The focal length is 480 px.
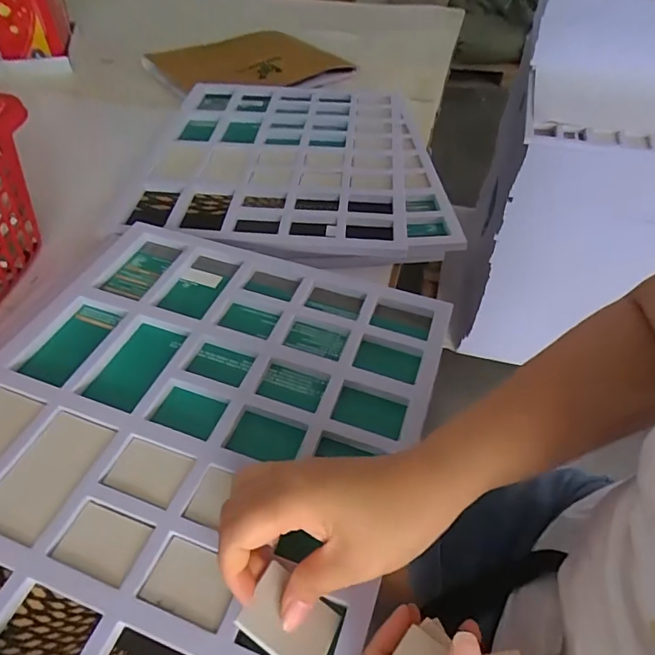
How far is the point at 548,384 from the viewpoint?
31.4 cm

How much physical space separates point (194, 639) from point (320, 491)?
114 mm

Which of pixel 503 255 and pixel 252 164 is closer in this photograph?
pixel 252 164

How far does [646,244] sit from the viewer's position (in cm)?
102.3

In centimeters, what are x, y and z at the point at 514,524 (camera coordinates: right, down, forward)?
(16.2, 17.1, 41.6)

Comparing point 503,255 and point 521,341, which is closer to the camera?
point 503,255

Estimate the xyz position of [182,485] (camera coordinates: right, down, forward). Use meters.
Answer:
(-0.101, 0.110, 0.329)

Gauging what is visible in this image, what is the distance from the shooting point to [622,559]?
247mm

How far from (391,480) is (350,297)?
23.9 centimetres

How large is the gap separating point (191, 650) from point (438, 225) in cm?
48.9

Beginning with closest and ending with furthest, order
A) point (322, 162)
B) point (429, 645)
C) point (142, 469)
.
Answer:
point (429, 645)
point (142, 469)
point (322, 162)

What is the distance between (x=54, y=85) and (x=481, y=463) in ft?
3.98

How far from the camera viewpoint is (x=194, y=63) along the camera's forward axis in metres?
1.07

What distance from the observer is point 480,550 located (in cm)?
41.1

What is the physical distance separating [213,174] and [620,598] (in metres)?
0.59

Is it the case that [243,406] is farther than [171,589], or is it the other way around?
[243,406]

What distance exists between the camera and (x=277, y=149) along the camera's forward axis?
2.249 feet

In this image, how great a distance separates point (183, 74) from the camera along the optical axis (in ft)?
3.55

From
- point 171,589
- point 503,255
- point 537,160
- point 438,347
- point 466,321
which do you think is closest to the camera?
point 171,589

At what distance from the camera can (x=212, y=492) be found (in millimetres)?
327

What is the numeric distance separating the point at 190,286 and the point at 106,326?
0.09 meters

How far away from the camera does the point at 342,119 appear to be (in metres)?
0.76

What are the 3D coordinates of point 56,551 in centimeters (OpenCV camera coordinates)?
(-17.0, 14.1, 29.9)
